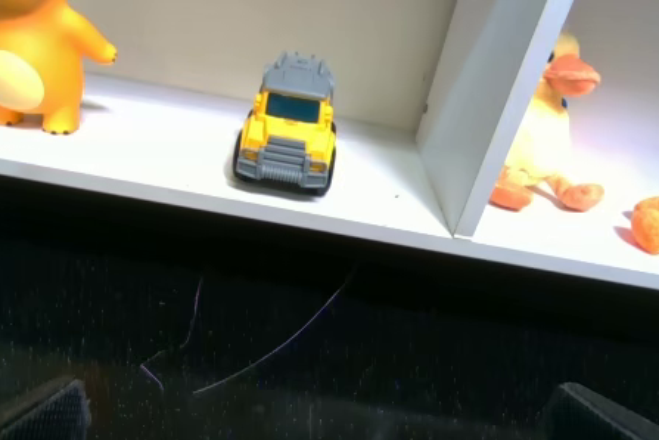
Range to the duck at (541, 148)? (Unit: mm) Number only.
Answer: 339
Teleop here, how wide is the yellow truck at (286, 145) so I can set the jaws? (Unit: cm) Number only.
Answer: 5.3
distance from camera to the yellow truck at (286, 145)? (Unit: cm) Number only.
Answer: 28.3
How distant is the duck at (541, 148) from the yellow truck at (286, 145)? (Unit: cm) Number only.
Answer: 19.1
